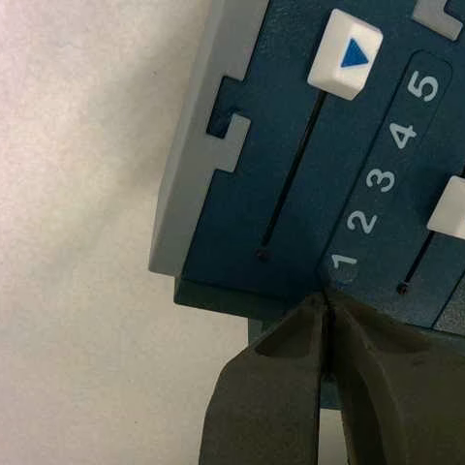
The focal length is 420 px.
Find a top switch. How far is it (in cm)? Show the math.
Pixel: (353, 38)
Endpoints: (319, 45), (371, 65)
Apparent size = sqrt((371 - 319)^2 + (65 - 45)^2) = 56 px
Physical size ≈ 1.4 cm
Distance from the camera = focal length * physical size / apparent size = 420 * 1.4 / 56 = 10.5 cm
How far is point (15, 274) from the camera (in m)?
0.210
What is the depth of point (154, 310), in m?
0.238
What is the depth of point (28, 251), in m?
0.207
